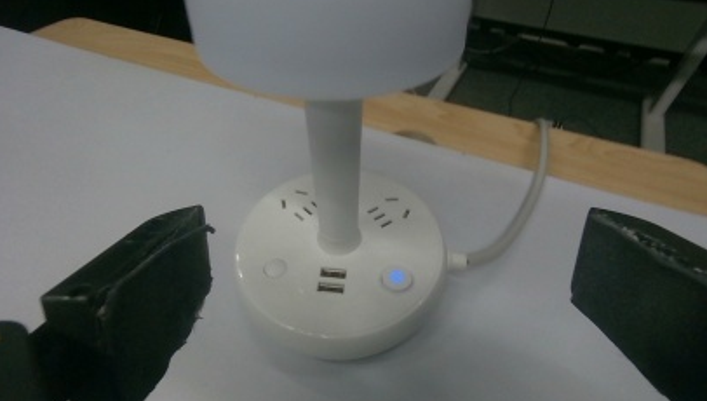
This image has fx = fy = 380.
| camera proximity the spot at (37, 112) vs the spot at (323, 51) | spot at (323, 51) |
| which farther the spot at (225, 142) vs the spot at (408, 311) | spot at (225, 142) |
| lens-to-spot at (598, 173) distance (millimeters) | 325 |
